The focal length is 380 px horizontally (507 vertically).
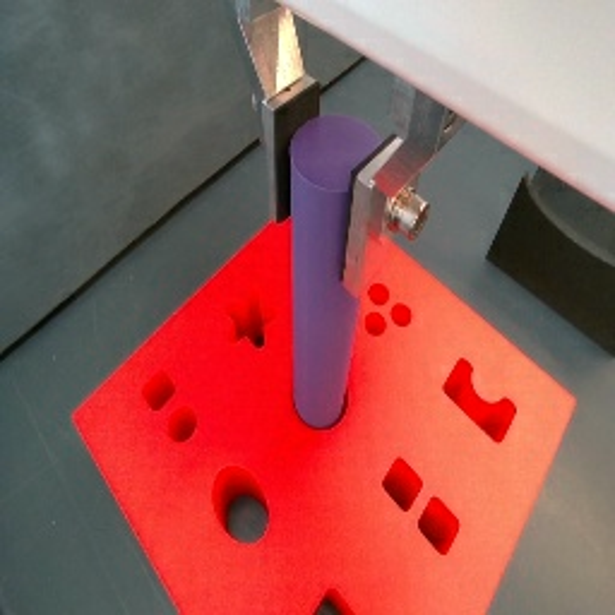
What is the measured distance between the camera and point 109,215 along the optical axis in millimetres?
345

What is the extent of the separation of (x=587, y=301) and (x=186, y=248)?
0.348 meters

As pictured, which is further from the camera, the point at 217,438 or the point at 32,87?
the point at 32,87

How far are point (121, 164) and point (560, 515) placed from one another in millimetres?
411

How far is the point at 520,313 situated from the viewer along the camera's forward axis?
0.324 metres

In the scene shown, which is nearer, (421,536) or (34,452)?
(421,536)

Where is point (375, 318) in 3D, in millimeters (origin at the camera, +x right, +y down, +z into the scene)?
(54, 4, 269)

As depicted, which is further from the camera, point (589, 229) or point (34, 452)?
point (589, 229)

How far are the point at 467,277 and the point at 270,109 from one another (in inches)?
10.64

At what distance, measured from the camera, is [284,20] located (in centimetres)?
12.8

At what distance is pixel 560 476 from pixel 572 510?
0.056 feet

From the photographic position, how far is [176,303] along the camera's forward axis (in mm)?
333

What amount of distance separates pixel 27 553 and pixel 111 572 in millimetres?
59

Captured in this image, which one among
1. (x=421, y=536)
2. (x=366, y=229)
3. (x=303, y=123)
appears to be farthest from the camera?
(x=421, y=536)

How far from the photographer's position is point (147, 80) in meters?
0.355

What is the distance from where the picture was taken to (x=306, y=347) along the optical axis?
183mm

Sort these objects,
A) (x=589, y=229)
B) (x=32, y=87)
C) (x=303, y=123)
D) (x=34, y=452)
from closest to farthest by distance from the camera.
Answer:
(x=303, y=123)
(x=34, y=452)
(x=32, y=87)
(x=589, y=229)

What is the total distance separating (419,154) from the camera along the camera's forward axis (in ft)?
0.359

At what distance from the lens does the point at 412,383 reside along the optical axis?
0.796 ft

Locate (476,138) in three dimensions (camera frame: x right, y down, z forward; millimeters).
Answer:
(203, -148, 429)

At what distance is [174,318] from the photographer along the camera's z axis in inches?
10.45

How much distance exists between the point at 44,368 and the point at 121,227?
113mm

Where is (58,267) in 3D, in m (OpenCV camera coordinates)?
(-0.210, -0.028, 0.325)
